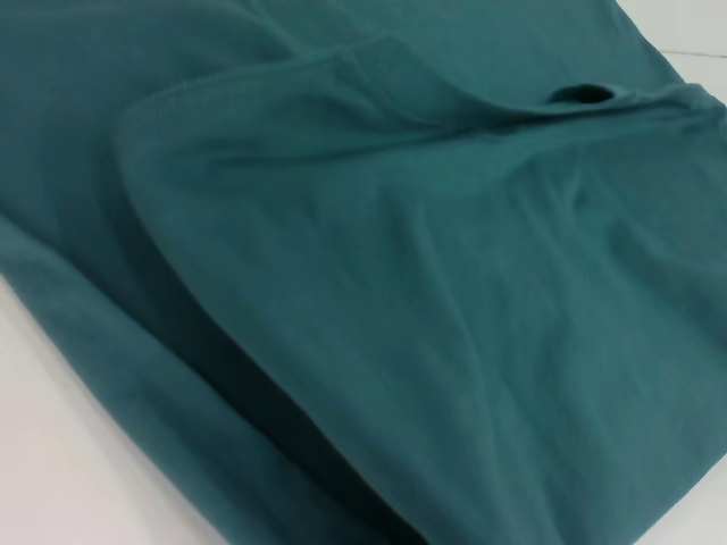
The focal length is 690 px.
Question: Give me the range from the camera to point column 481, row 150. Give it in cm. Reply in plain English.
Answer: I'd estimate 37.9 centimeters.

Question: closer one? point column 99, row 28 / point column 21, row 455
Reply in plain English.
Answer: Point column 21, row 455 is closer.

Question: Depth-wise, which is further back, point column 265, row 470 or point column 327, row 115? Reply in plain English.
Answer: Point column 327, row 115 lies farther out.

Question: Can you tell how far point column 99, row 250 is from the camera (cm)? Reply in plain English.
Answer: About 25.1 centimeters.

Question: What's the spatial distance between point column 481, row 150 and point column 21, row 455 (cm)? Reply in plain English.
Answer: They're about 27.0 centimeters apart.

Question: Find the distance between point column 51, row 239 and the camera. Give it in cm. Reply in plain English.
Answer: 24.5 centimeters or so.

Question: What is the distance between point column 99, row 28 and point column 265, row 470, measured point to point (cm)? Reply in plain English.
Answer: I'd say 20.3 centimeters.

